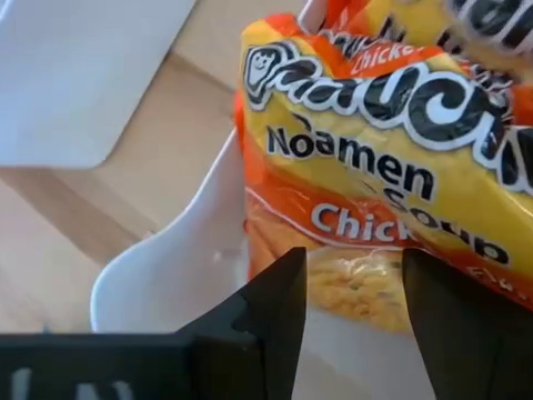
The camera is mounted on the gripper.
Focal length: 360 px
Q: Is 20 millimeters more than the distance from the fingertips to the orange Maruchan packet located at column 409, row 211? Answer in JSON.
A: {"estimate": false}
